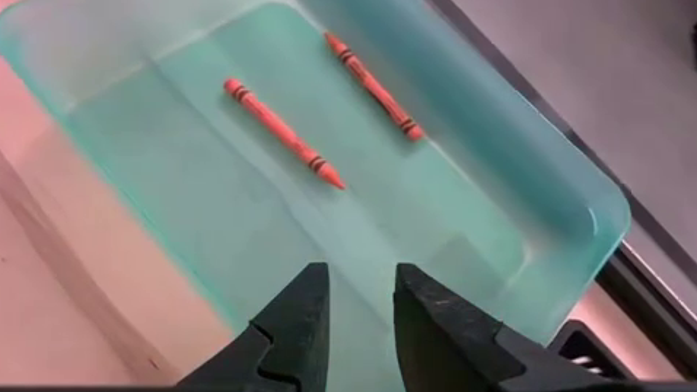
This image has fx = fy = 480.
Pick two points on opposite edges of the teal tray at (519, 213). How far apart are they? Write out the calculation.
True size ≈ 19.0 cm
Edge pixels: (183, 269), (452, 29)
Size in pixels = sqrt((452 - 183)^2 + (269 - 29)^2) = 361 px
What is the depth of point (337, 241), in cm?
26.1
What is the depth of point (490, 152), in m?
0.288
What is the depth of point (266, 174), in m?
0.266
